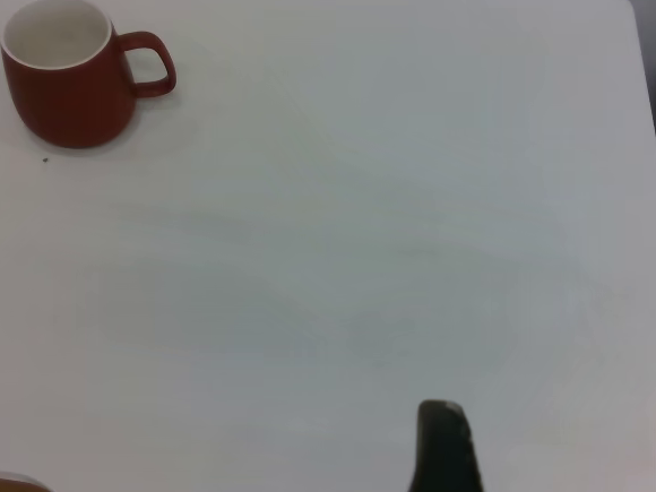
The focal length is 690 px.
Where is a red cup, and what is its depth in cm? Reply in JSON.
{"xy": [71, 79], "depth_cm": 50.0}
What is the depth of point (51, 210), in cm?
53.8
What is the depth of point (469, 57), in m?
0.656
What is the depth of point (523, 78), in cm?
64.7
